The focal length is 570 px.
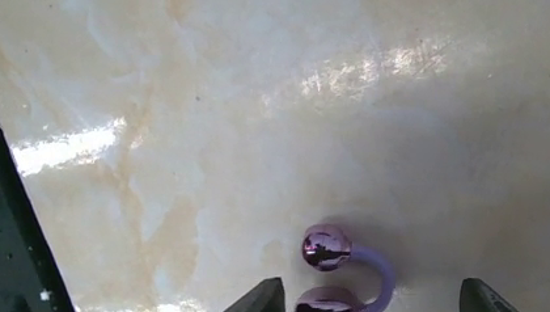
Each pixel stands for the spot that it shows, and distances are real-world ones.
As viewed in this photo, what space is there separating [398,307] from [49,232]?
0.112 meters

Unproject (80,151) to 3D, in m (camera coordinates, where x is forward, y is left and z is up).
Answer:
(0.178, 0.055, 0.001)

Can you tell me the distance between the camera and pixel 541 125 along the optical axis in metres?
0.126

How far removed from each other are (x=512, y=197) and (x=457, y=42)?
1.57 inches

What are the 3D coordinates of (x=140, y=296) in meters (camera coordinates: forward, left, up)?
(0.184, 0.041, -0.044)

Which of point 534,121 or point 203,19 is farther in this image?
point 203,19

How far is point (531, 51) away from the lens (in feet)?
0.405

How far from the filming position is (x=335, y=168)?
0.149m

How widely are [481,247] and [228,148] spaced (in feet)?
0.238

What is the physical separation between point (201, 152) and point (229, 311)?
0.059 metres

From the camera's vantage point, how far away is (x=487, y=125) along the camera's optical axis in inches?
5.14

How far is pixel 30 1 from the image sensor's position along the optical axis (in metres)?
0.173

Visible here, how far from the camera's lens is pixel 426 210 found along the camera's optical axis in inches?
5.56

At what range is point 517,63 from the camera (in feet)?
0.410

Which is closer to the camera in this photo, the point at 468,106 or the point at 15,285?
the point at 468,106

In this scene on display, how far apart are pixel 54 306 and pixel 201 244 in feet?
0.199

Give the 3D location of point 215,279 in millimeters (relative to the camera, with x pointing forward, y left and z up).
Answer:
(171, 17, -37)

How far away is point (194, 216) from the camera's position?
0.169 meters

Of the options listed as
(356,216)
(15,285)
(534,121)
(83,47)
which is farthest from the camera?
(15,285)

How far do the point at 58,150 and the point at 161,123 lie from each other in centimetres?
3.6

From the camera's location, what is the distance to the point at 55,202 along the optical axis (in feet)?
0.613

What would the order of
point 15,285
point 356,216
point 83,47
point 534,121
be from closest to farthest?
point 534,121, point 356,216, point 83,47, point 15,285

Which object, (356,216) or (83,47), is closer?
(356,216)
